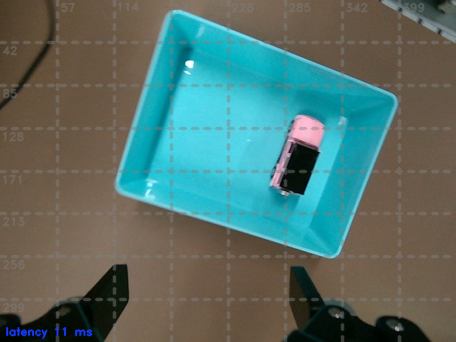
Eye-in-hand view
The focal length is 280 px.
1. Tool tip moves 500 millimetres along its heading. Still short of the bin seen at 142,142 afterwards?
Nope
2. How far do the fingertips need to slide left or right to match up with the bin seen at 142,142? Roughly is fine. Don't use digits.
One hundred thirteen millimetres to the left
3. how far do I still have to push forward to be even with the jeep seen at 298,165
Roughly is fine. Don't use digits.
Two hundred sixty-four millimetres
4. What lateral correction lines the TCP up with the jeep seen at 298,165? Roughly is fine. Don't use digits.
One hundred nineteen millimetres to the right
